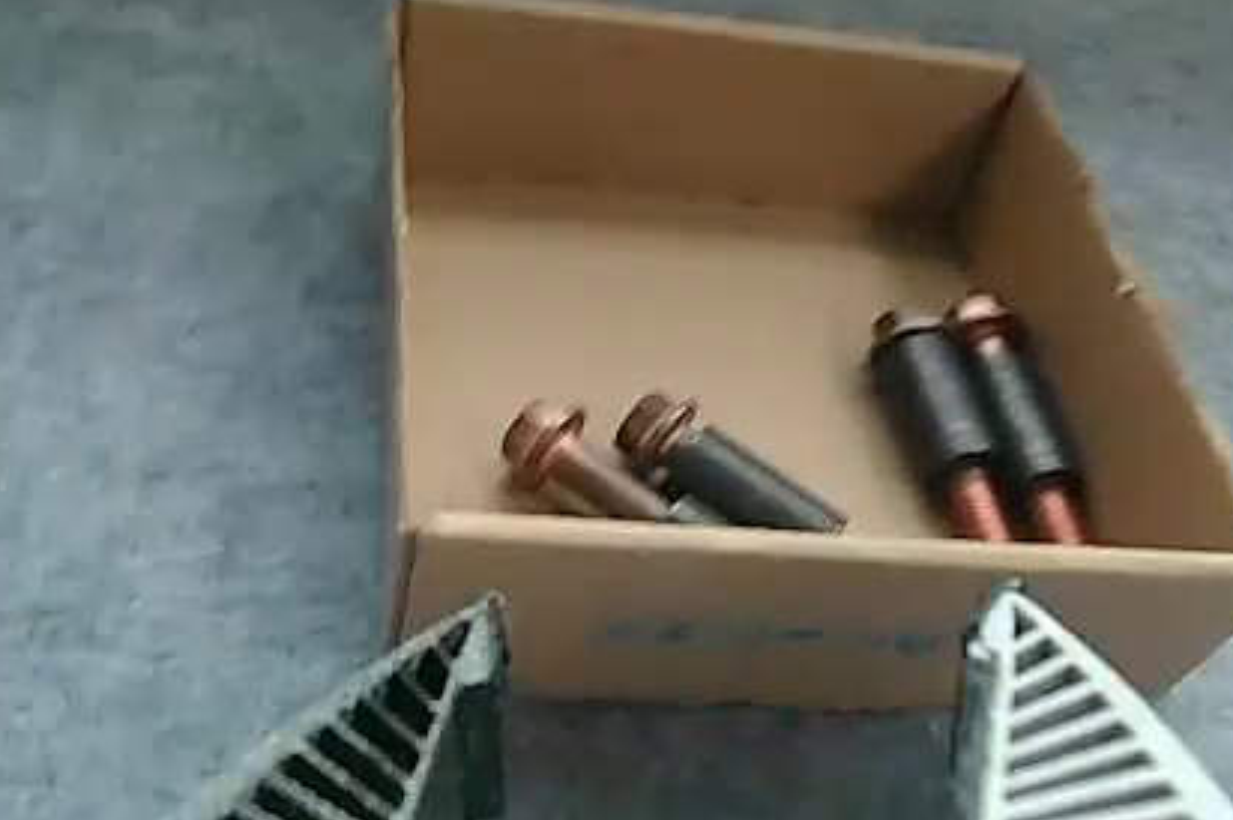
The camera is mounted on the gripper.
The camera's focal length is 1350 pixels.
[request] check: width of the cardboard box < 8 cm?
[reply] No.
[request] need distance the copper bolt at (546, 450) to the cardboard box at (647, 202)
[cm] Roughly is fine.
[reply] 10 cm.
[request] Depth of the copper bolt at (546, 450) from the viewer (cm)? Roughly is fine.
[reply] 26 cm.
